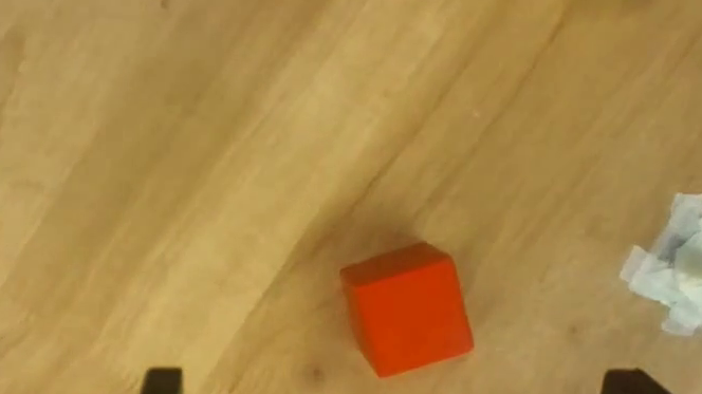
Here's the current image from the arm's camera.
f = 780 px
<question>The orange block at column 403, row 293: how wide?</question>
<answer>Approximately 0.034 m.</answer>
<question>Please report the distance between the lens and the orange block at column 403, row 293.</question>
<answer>Roughly 0.239 m from the viewpoint.</answer>
